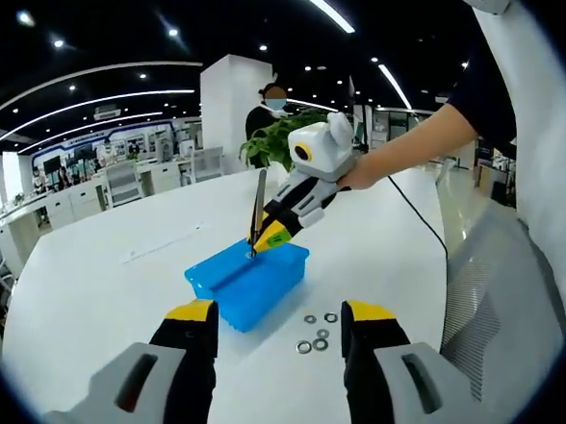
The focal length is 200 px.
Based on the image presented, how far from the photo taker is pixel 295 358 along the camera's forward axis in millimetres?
192

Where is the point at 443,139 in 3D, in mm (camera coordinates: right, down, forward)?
(233, -104, 213)

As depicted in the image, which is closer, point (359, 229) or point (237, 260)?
point (237, 260)

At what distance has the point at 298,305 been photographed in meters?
0.277

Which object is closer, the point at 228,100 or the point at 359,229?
the point at 359,229

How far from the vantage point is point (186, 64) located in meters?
2.879

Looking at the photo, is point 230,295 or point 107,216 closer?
point 230,295

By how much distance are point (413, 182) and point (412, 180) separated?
7.3 cm

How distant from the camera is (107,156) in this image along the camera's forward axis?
3.456 metres

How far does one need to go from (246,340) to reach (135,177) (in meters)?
2.563

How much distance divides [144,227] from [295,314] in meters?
0.545

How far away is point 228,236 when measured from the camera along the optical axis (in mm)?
488

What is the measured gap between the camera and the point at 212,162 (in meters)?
2.623

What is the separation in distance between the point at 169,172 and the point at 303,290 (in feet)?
8.687

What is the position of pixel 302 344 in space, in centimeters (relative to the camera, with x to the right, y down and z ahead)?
(2.5, 16.2, 21.0)

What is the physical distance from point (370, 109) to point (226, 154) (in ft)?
14.233

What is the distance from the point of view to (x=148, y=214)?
64.4 centimetres

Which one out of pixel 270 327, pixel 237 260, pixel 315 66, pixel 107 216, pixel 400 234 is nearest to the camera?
pixel 270 327

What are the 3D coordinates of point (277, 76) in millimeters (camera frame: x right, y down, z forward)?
(-105, -3109, 3917)

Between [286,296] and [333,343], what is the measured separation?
110 mm

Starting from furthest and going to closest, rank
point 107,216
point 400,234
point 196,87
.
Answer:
point 196,87 > point 107,216 > point 400,234

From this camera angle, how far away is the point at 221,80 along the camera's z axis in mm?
2823

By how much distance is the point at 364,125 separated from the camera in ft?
5.889
